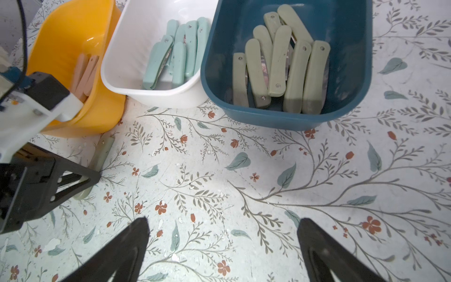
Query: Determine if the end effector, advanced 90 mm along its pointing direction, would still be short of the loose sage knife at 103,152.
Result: yep
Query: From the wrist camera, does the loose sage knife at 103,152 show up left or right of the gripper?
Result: left
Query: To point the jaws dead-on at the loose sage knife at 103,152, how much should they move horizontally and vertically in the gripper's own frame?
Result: 202 mm to the left / 49 mm down
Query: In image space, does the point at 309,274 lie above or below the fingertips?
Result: below
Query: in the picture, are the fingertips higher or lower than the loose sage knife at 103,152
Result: lower
